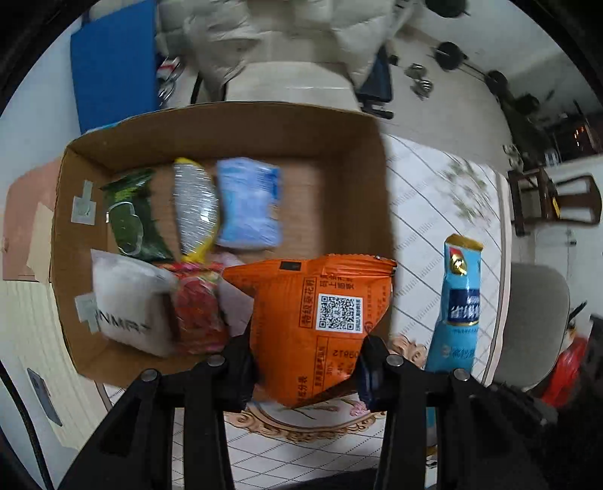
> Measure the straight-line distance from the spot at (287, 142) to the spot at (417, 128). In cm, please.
130.8 cm
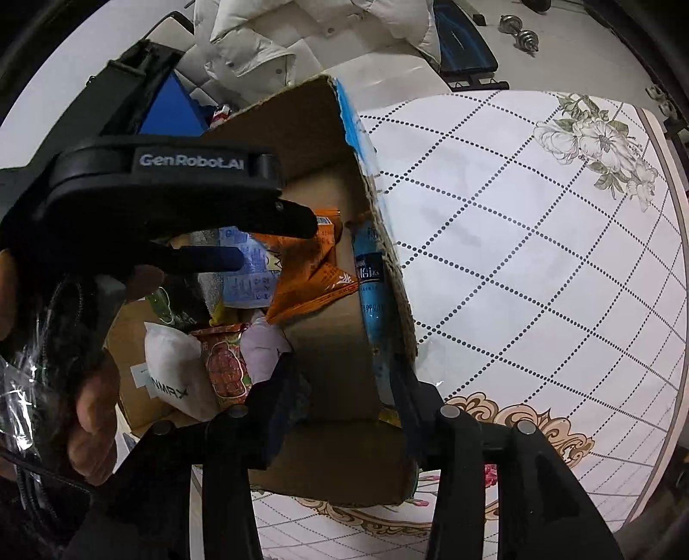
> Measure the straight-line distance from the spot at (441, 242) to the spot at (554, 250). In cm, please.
10.8 cm
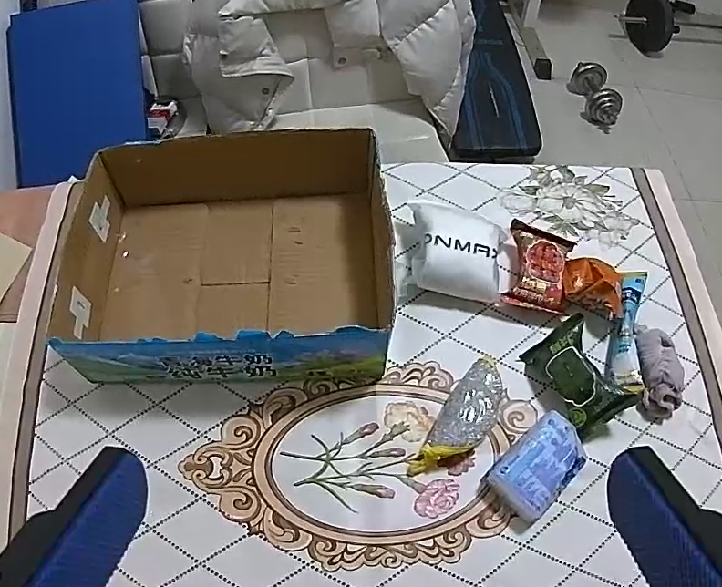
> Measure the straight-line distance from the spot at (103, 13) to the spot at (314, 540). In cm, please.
108.5 cm
